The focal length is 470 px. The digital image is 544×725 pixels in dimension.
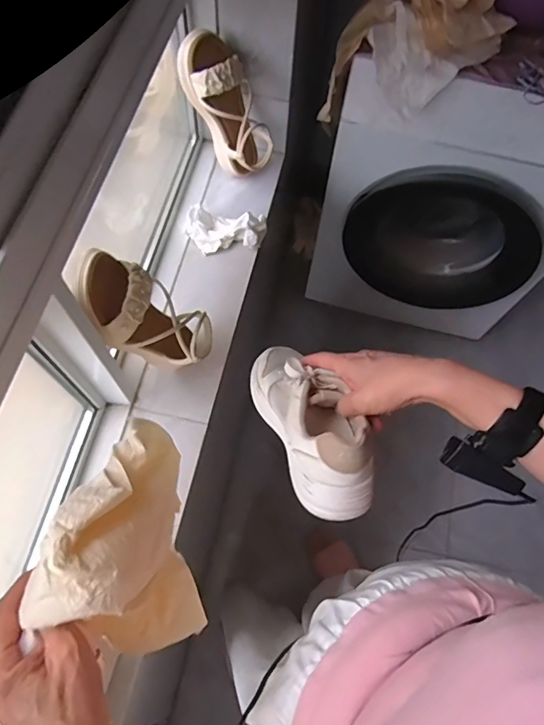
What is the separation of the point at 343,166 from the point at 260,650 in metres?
0.972

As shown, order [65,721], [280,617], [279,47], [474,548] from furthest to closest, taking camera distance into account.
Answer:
[474,548], [280,617], [279,47], [65,721]

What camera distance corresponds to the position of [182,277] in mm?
867

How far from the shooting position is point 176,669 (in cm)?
114.8

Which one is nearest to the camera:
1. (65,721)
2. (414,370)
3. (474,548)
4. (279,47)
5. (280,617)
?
(65,721)

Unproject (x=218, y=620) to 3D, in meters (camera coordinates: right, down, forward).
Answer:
(-0.146, 0.700, 1.268)

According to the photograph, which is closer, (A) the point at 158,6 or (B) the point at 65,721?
(B) the point at 65,721

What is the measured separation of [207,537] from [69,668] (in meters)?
1.109

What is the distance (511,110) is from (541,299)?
0.883 metres

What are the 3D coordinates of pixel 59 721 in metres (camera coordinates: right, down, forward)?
(-0.139, 0.234, 0.305)

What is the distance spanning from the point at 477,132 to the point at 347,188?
31.6 centimetres

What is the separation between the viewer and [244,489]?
143.5 centimetres

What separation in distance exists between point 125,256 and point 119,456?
586 mm

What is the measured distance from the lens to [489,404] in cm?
41.1

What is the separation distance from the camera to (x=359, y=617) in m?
0.411

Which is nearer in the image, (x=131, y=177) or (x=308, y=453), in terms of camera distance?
(x=308, y=453)

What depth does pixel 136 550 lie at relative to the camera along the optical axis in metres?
0.358

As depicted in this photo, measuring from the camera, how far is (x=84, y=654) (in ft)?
1.090

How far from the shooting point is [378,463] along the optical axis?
1.376 metres

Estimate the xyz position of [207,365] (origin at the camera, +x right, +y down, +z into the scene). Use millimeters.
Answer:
(-112, 6, 804)

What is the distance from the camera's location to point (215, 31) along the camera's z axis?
76.7cm

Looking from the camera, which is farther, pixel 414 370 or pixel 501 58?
pixel 501 58

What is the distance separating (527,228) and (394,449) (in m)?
0.671
